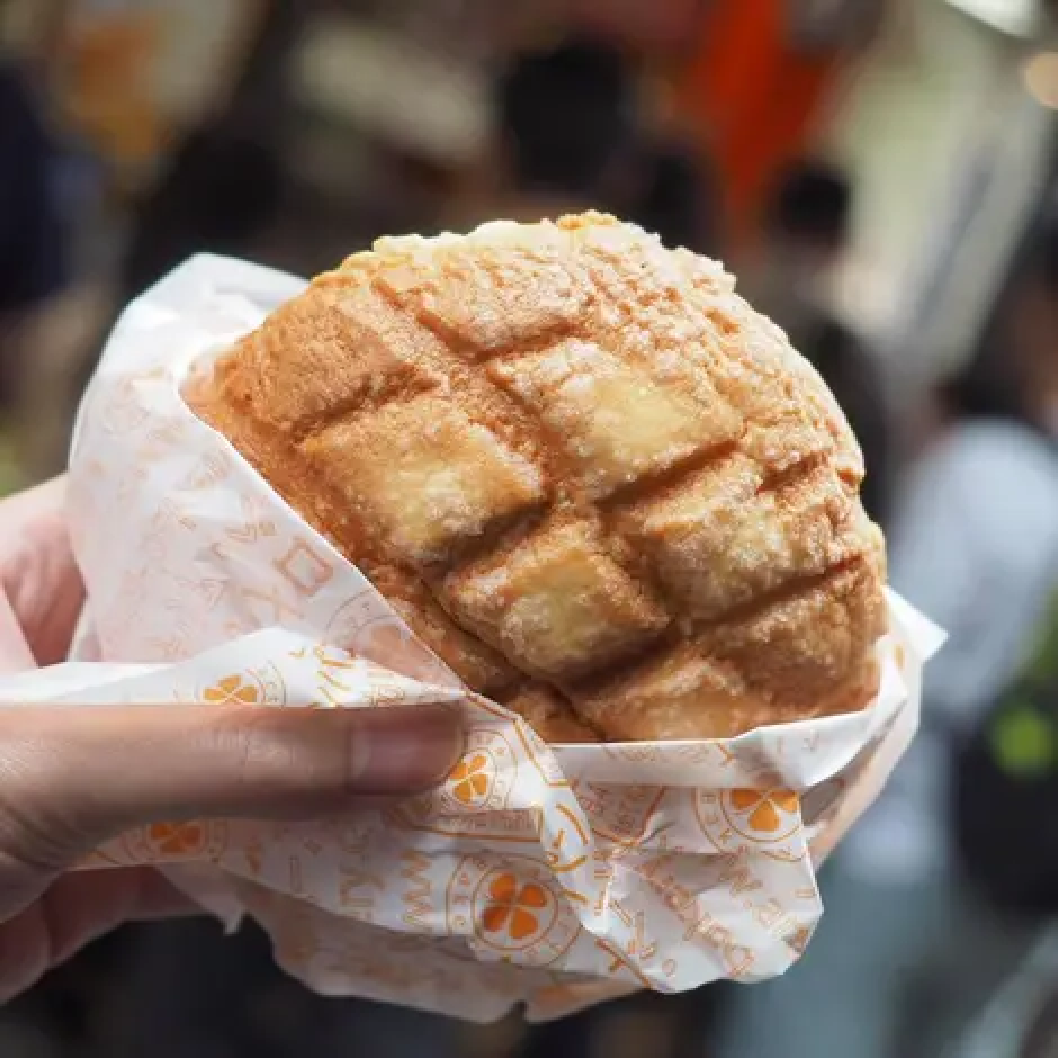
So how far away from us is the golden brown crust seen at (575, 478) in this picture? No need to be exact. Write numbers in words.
three hundred twenty-nine millimetres

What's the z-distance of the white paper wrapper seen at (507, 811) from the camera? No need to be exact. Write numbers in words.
three hundred thirty-one millimetres

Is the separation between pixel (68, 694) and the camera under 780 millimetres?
yes

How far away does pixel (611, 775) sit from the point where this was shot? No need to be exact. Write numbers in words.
three hundred thirty-seven millimetres

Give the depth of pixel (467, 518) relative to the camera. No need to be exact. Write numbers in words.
three hundred twenty-four millimetres

